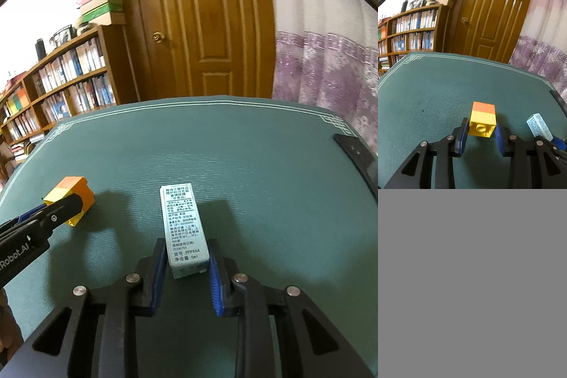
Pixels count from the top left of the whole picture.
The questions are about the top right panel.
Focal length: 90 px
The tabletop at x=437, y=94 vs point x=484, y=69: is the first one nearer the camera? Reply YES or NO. YES
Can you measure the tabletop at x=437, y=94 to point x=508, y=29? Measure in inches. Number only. 43.5
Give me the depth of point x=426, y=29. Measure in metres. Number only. 0.661
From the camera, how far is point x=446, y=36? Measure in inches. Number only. 35.3
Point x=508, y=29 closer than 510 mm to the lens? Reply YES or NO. NO
